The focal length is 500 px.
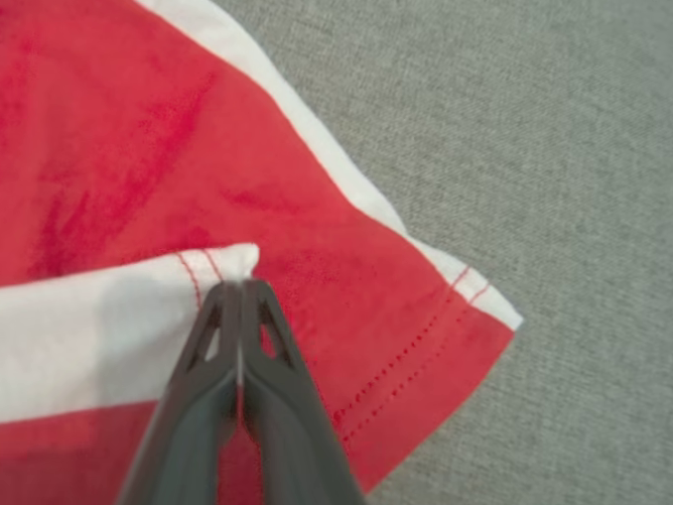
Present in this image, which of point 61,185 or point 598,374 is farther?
point 598,374

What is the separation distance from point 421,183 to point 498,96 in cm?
4.0

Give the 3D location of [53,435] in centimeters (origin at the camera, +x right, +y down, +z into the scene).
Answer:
(-5.4, 3.6, 8.6)

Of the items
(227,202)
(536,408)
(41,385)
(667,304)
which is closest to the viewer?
(41,385)

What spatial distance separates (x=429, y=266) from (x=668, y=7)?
150mm

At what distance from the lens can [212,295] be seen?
95 millimetres

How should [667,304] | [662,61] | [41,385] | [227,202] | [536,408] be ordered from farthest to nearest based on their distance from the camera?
1. [662,61]
2. [667,304]
3. [536,408]
4. [227,202]
5. [41,385]

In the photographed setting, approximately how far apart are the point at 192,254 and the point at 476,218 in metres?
0.081

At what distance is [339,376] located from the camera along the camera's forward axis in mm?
117

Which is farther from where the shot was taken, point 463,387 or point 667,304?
point 667,304

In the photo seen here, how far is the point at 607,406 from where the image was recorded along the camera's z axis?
15.0cm

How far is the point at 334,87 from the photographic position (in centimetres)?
14.0

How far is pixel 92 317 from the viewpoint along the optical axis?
0.297 feet

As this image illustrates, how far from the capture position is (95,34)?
0.106 m

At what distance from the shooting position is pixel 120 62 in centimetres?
10.9

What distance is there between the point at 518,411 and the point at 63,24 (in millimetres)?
146

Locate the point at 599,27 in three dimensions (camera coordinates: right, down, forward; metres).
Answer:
(0.084, -0.073, 0.182)

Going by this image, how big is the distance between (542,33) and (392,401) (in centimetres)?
12.6

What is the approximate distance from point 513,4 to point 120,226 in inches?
5.60

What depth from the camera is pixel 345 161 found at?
0.410ft

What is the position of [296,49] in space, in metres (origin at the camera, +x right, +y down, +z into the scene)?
(-0.011, -0.056, 0.138)

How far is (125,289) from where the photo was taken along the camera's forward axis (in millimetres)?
93

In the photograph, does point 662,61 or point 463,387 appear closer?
point 463,387
